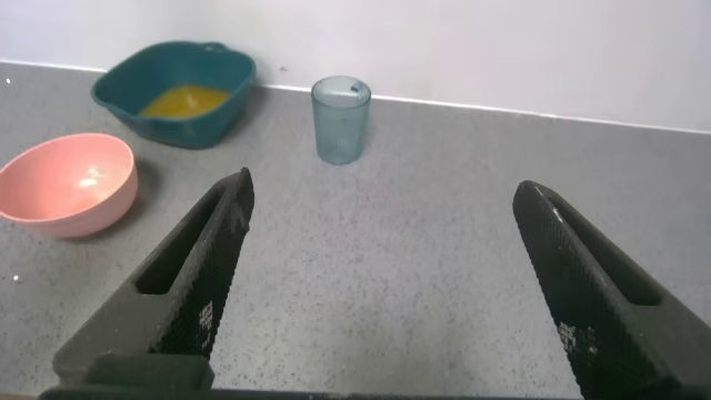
Q1. Distance of the spot at pixel (64, 148) from the lens in millimeters? No need to be exact.
A1. Approximately 470 mm.

Q2. how far is the spot at pixel (60, 295) from the spot at pixel (506, 207) in real life
Measure in millimeters. No need to be exact.
A2. Approximately 576 mm.

Q3. Which is farther away in this picture, the spot at pixel (707, 253) or the spot at pixel (124, 187)?
A3. The spot at pixel (707, 253).

Q4. The spot at pixel (580, 360) closer than 190 mm to the lens?
A4. Yes.

Q5. How far is the spot at pixel (580, 360) located from the spot at pixel (64, 148) in millimeters? No need to be exact.
A5. Approximately 590 mm.

